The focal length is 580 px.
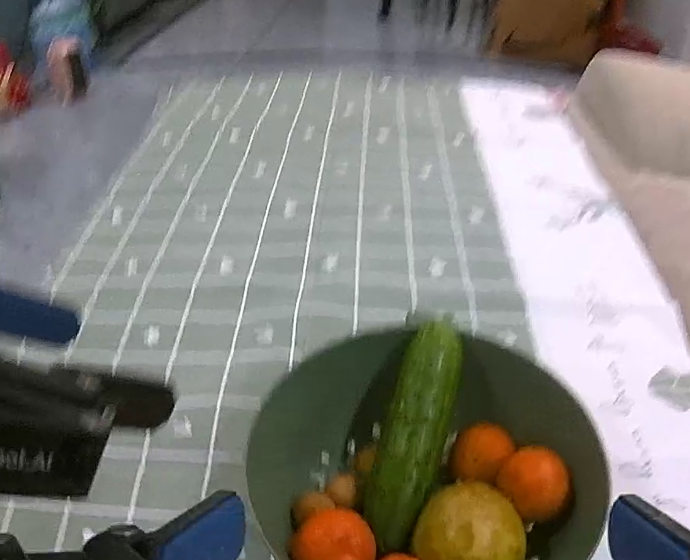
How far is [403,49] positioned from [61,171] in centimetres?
154.1

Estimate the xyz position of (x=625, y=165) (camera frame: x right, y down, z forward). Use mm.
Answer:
(400, -177, 779)

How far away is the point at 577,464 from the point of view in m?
0.306

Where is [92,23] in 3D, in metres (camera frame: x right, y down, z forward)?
(-1.226, -1.239, 2.436)

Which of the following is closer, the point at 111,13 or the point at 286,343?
the point at 286,343

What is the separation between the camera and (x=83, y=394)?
0.473 ft

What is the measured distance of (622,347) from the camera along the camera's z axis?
46.2cm

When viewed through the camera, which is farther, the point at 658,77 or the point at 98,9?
the point at 98,9

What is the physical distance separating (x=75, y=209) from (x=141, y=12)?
242.7 cm

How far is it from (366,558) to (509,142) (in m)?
0.621

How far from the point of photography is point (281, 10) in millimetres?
3077

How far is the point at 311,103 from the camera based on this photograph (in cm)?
85.5

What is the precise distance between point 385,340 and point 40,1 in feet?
8.914

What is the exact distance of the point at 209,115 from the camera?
0.832 m

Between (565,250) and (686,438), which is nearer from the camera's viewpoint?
(686,438)

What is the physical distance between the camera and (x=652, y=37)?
2162mm

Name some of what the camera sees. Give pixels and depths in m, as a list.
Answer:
- large yellow-green fruit [471, 537]: 0.274 m
- cucumber [416, 431]: 0.325 m
- green bowl [564, 416]: 0.323 m

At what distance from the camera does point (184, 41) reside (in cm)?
267.8
